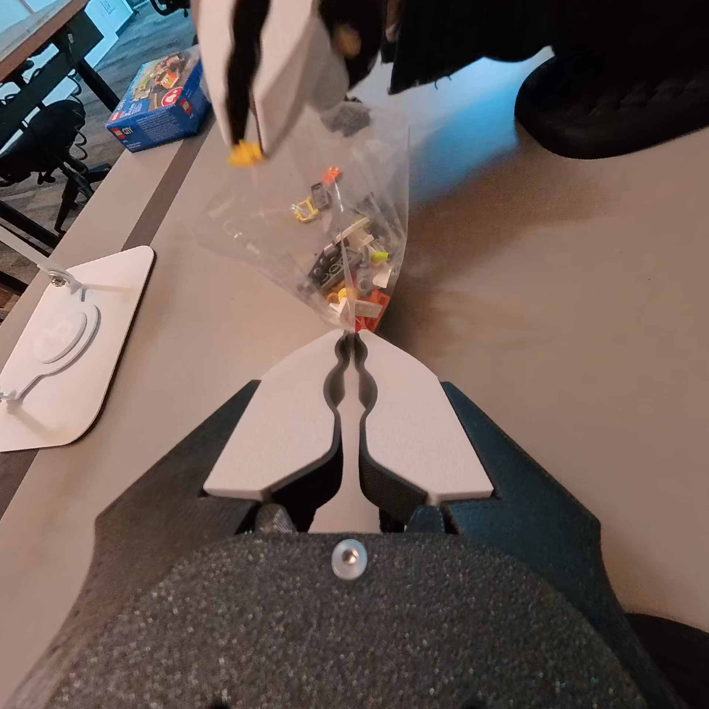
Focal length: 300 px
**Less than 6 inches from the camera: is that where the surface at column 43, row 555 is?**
nope

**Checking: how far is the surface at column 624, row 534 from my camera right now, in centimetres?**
13.4 centimetres

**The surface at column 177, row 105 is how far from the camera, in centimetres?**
41.1 centimetres

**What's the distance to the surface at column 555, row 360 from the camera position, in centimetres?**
17.3 centimetres

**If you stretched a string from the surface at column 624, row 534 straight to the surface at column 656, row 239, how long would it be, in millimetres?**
173 millimetres

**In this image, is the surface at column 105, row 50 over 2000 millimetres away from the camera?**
yep

